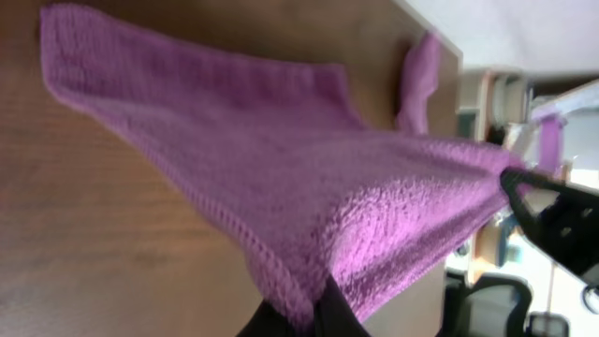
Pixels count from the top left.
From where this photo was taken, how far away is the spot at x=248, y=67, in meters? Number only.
0.292

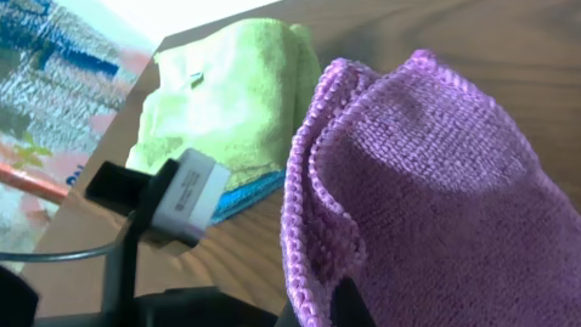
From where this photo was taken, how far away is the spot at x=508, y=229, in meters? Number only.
0.120

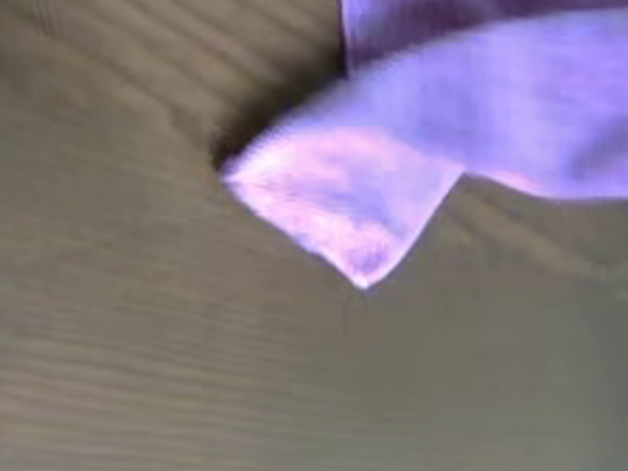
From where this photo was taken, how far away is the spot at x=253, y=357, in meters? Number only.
0.347

